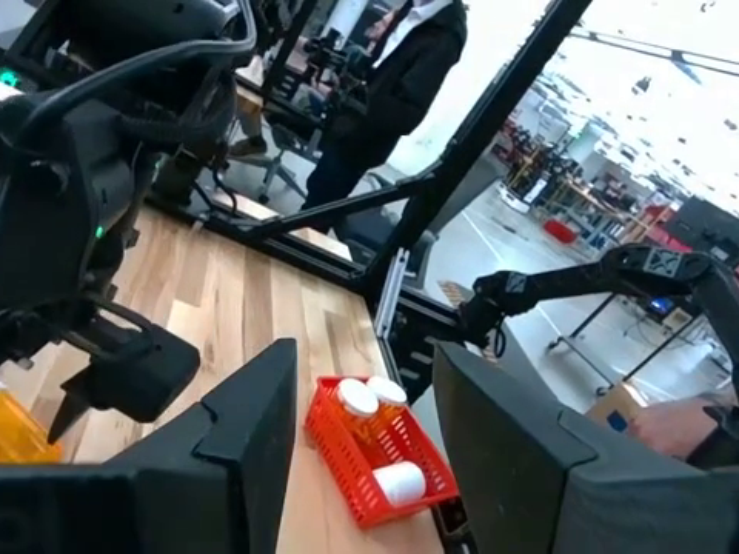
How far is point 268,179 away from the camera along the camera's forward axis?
11.149 ft

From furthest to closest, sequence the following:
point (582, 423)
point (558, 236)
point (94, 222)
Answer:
point (558, 236) → point (94, 222) → point (582, 423)

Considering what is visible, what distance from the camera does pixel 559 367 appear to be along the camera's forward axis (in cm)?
380.8

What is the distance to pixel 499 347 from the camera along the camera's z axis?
1003 millimetres

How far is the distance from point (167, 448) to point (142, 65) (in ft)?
0.604

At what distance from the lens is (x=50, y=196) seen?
0.546ft

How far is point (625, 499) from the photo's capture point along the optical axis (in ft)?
0.167

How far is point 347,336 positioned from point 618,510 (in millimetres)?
693

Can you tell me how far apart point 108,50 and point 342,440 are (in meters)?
0.394

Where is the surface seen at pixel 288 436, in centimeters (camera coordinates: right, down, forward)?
(-1.5, 2.9, 9.0)

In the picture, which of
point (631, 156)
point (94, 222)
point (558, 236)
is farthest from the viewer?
point (558, 236)

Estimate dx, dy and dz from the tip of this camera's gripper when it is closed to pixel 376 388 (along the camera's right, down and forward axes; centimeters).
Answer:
(0.6, 9.9, 42.6)

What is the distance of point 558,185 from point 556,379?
2.363 metres

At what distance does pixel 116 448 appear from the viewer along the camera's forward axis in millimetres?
382

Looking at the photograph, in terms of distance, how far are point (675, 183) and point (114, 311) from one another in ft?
17.743

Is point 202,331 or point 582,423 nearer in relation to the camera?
point 582,423

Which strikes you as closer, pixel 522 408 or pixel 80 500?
pixel 80 500

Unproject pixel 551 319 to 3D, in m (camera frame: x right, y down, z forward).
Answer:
(1.562, 0.367, 4.448)

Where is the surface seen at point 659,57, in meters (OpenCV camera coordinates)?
(2.621, -1.993, 4.754)

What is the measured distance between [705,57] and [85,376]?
559.8cm

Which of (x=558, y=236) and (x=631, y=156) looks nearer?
(x=631, y=156)

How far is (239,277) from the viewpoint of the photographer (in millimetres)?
698

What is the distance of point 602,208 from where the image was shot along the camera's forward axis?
5.048 meters

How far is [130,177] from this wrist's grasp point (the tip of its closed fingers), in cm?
16.1

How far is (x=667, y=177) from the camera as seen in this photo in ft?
15.701

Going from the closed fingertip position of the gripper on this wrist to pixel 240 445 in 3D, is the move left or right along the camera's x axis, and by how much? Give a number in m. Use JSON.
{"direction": "left", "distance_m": 0.017}

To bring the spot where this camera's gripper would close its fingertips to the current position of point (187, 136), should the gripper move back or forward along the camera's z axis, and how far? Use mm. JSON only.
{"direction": "forward", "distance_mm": 113}
